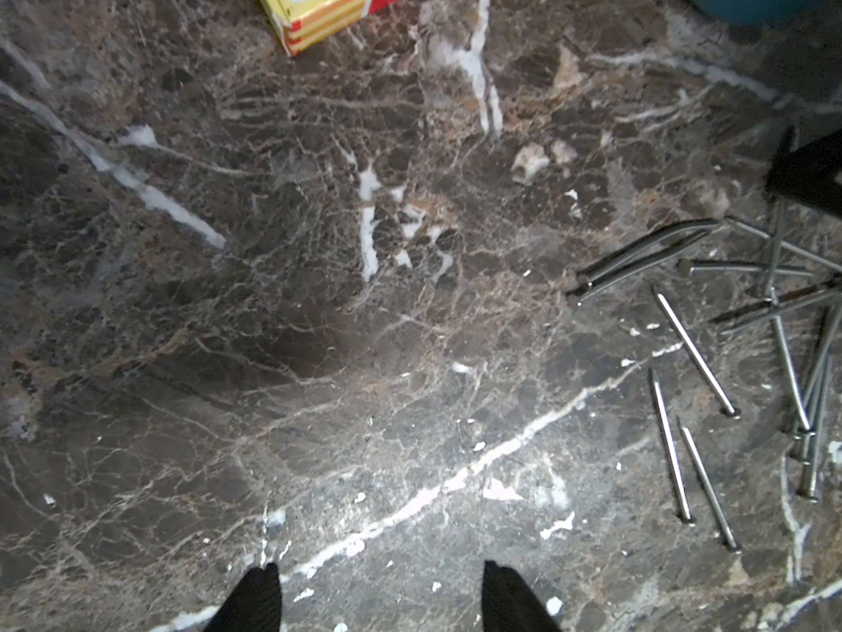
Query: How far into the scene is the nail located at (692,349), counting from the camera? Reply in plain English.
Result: The nail located at (692,349) sits about 7.5 in away.
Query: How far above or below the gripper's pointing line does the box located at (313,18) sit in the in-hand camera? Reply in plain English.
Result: That's 4.6 in up, gripper frame.
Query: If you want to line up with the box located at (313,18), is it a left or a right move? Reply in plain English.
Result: It's left for the box located at (313,18).
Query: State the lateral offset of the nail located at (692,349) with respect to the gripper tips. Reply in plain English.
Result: 5.6 in right or so.
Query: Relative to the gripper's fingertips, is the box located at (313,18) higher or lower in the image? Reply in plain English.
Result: The box located at (313,18) is higher in the image.
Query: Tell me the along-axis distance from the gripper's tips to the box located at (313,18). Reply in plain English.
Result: Roughly 3.9 in ahead of the tips.
